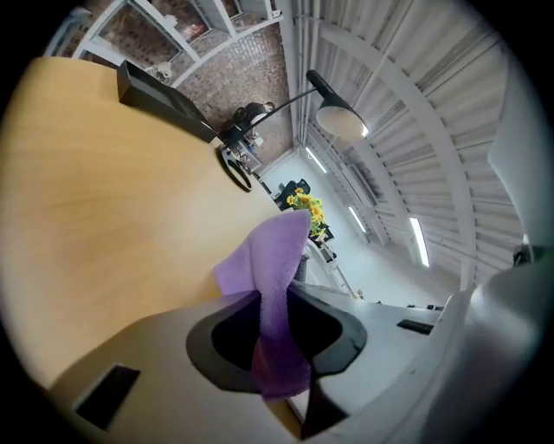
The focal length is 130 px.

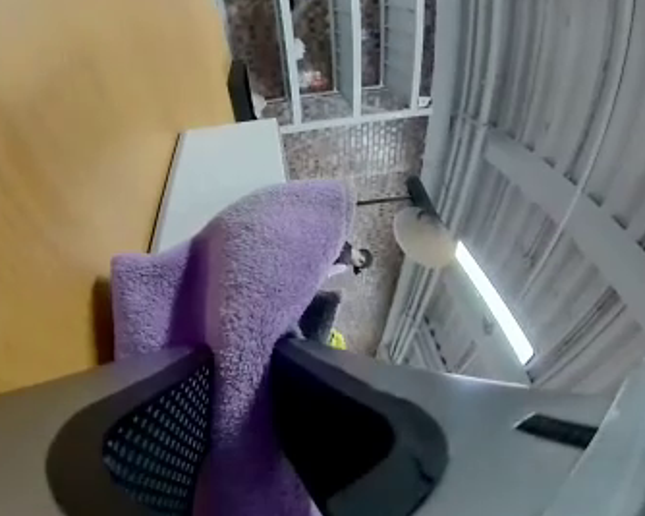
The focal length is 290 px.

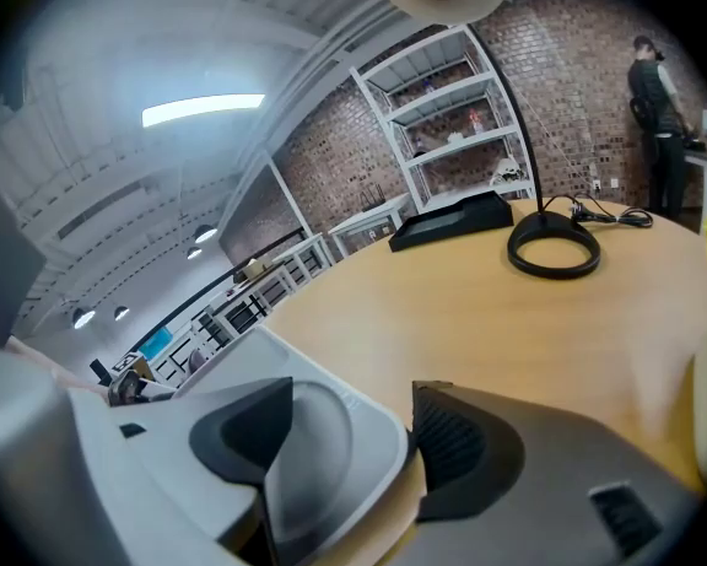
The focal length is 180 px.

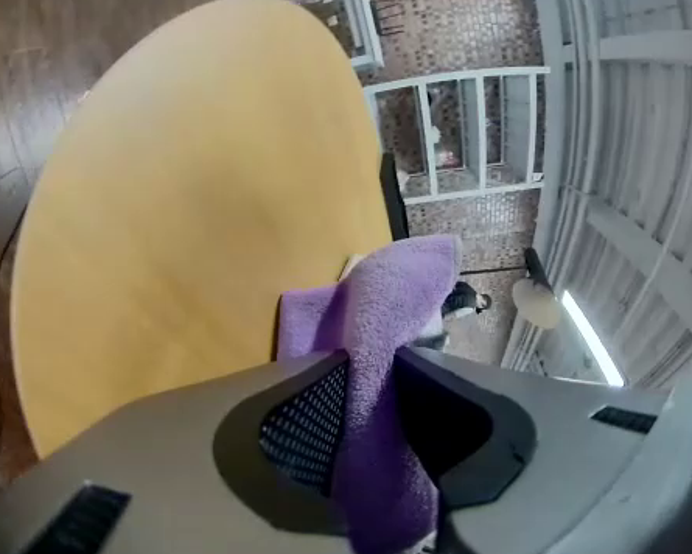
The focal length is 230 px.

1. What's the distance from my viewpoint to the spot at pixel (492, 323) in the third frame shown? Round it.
The spot at pixel (492, 323) in the third frame shown sits about 17 cm away.
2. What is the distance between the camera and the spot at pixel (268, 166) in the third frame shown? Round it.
296 cm.
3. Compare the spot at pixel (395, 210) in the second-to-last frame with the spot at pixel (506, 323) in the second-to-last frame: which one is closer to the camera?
It's the spot at pixel (506, 323) in the second-to-last frame.
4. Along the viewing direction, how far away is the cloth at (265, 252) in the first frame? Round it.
Looks like 10 cm.
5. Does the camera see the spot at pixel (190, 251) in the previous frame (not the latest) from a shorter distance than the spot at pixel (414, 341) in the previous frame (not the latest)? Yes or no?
No
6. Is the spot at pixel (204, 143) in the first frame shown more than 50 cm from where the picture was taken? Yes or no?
No
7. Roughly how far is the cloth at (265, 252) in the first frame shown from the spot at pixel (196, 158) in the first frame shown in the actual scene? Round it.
I'd say 26 cm.
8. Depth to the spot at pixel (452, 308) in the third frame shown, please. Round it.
22 cm from the camera.
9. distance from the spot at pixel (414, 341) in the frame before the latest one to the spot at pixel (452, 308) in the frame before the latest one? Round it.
Somewhere around 7 cm.
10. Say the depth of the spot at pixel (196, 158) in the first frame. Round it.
That's 24 cm.
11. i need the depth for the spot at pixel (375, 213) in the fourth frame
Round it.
The depth is 46 cm.
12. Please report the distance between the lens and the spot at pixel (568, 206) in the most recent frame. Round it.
About 178 cm from the camera.
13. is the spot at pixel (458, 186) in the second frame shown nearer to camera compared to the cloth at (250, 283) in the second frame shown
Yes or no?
No
